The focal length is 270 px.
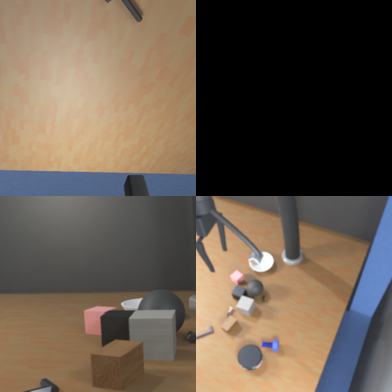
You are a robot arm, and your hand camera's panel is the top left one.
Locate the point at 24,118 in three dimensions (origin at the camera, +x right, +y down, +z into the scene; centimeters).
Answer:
(-16.6, 4.7, 60.2)

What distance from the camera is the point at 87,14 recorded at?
0.44 meters

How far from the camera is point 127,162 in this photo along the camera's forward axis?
2.595 ft

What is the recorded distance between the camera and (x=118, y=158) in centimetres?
76.8

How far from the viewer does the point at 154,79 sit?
0.56m

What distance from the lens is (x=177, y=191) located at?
2640 mm

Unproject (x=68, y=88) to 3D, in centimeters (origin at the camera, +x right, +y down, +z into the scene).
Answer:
(-5.9, -1.9, 55.0)

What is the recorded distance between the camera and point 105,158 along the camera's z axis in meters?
0.76

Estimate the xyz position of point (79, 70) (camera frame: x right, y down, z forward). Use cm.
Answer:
(-3.5, -5.3, 51.9)

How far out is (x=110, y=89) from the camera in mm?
566

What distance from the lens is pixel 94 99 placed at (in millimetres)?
584

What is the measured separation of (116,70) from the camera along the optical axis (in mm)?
531
